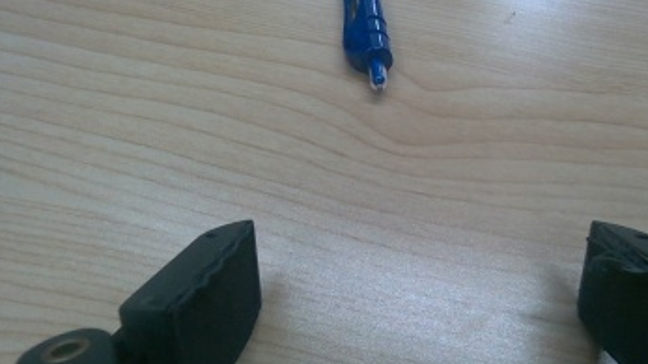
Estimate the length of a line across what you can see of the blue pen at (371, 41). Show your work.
Actual size ≈ 1.6 cm
Endpoints: (344, 47), (388, 38)
Size in pixels = √((388 − 344)² + (47 − 38)²) = 45 px
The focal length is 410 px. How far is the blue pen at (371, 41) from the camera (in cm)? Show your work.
Depth = focal length × actual size / size in pixels = 410 × 1.6 / 45 = 14.6 cm
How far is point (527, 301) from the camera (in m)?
0.10
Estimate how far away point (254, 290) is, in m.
0.09
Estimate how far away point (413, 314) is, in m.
0.10
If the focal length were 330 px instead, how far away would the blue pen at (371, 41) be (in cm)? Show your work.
Depth = focal length × actual size / size in pixels = 330 × 1.6 / 45 = 11.7 cm
